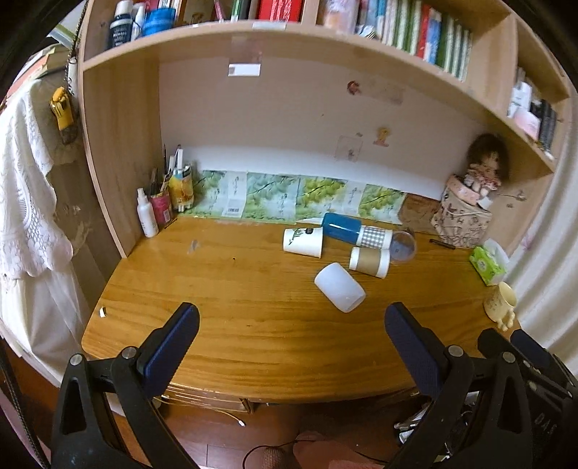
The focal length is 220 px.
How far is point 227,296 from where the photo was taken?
41.1cm

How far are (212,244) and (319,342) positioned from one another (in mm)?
332

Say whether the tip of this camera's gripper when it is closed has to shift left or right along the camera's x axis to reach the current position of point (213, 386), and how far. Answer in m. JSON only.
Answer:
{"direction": "left", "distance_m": 0.117}

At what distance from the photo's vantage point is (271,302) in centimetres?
41.5

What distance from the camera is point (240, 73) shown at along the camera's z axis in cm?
43.6

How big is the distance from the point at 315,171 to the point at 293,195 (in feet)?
0.334

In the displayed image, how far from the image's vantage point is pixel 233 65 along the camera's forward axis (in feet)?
1.373

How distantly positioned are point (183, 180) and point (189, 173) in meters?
0.029

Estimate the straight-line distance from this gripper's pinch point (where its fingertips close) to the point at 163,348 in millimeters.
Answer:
79

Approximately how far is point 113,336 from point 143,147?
45.2 cm

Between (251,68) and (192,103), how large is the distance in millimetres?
187

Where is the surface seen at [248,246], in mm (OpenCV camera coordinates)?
(-98, 14, 525)

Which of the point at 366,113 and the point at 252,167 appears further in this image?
the point at 252,167

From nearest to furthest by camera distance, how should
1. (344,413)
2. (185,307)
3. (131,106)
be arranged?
(185,307) < (131,106) < (344,413)

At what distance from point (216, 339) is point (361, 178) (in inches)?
22.95

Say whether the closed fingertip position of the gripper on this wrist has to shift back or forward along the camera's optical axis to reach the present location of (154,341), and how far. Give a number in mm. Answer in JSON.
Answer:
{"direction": "back", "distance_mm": 59}

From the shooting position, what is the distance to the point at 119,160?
35.9 centimetres

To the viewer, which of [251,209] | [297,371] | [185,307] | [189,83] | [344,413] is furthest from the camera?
[344,413]

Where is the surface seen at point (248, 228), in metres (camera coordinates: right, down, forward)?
(-0.108, -0.033, 0.579)

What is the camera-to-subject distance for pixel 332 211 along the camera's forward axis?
69.1cm

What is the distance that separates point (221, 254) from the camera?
1.624 feet

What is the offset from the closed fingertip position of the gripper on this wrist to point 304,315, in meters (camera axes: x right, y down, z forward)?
(0.028, 0.105, 0.269)

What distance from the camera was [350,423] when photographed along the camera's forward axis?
2.447 feet

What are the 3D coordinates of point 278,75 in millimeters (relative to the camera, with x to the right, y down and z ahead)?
(-28, -419, 446)

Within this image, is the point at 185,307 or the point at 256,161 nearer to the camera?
the point at 185,307

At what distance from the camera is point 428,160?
1.923 ft

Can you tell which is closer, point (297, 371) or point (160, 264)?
point (297, 371)
